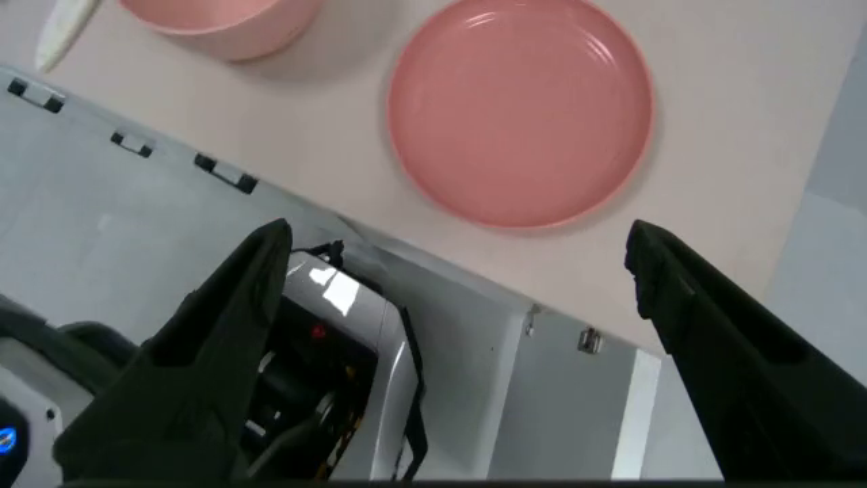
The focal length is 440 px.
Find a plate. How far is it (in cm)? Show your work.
Pixel: (522, 109)
Edges: (386, 113), (652, 113)
Size in pixels = 652 - 386 = 266 px
True size ≈ 17.7 cm
Distance = focal length * true size / size in pixels = 440 * 17.7 / 266 = 29.3 cm
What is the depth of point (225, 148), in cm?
32.1
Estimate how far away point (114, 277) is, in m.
1.19
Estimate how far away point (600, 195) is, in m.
0.28
